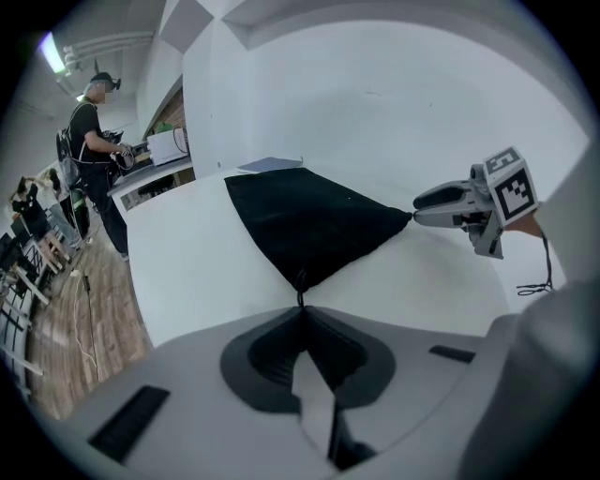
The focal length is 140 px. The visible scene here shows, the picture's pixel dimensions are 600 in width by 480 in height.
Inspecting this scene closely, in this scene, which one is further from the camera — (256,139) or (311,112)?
(256,139)

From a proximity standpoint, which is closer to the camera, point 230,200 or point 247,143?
point 230,200

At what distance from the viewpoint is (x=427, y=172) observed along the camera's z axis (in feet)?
1.04

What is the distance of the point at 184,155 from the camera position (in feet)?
2.90

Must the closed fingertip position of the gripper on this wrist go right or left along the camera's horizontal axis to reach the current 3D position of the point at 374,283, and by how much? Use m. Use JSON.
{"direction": "right", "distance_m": 0.068}

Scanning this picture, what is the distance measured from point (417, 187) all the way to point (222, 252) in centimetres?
53.2

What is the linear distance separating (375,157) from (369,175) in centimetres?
6.4

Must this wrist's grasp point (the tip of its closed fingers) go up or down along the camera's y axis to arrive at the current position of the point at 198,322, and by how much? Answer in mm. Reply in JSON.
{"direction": "down", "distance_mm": 20}

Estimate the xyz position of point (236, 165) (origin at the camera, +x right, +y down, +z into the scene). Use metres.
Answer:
(-0.331, -0.383, 0.631)

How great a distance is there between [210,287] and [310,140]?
1.844 feet

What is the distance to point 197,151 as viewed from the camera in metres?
0.61

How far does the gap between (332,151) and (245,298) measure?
1.715 ft

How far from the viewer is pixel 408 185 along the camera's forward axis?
368mm

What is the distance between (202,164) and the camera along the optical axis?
2.131ft

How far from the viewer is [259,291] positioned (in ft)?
0.43

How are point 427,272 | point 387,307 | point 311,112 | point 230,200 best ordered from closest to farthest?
point 387,307, point 427,272, point 230,200, point 311,112

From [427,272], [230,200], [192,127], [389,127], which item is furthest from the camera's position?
[192,127]

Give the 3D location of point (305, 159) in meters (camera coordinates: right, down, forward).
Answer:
(0.013, -0.328, 0.525)

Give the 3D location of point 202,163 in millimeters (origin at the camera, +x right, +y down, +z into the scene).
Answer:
(-568, -440, 647)

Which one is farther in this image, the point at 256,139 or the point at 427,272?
the point at 256,139

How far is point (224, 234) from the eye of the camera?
187 mm

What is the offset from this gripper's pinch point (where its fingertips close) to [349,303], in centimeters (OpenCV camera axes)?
(3.5, 0.4, 0.9)

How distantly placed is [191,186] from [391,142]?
1.954 feet

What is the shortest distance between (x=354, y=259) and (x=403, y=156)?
1.333 feet

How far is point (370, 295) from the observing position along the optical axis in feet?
0.41

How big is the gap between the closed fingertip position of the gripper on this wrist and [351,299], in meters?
0.04

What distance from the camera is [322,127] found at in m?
0.42
